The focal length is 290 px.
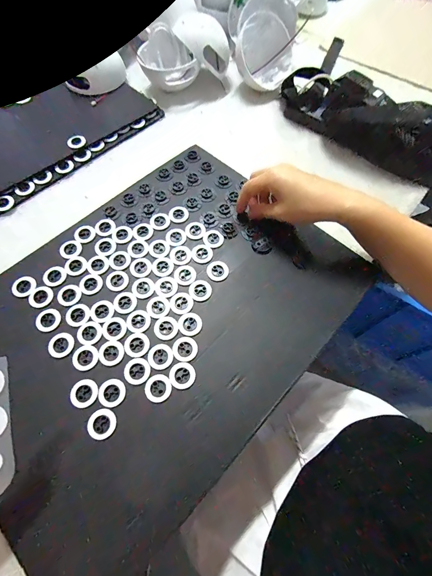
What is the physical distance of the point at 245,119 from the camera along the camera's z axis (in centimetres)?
52.5

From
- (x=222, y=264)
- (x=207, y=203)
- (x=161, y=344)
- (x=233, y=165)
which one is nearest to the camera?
(x=161, y=344)

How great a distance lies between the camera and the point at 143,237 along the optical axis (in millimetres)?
398

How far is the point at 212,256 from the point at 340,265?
16.6 centimetres

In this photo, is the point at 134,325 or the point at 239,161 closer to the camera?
the point at 134,325

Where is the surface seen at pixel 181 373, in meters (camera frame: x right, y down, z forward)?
(-0.039, 0.097, 0.323)

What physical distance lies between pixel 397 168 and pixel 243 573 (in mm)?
638

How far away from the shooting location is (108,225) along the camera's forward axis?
0.406m

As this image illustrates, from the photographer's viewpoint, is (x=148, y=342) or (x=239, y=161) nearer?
(x=148, y=342)

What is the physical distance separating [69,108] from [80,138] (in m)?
0.072

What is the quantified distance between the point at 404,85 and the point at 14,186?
736 mm

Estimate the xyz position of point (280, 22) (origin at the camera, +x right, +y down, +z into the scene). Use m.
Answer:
(0.113, -0.469, 0.505)

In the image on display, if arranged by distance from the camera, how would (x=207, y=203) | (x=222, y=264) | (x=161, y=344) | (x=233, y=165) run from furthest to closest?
(x=233, y=165) > (x=207, y=203) > (x=222, y=264) > (x=161, y=344)

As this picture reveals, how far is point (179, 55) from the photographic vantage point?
53.9cm

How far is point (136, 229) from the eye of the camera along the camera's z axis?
40.3cm

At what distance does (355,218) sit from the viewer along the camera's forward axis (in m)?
0.324

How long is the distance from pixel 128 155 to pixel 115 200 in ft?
0.341

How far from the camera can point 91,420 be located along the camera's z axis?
0.988ft

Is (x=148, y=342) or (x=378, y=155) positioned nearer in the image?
(x=148, y=342)

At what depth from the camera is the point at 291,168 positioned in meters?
0.342

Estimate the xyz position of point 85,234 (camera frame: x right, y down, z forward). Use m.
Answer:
(-0.181, -0.074, 0.398)

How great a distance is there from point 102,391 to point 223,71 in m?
0.566

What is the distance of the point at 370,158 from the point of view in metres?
0.472
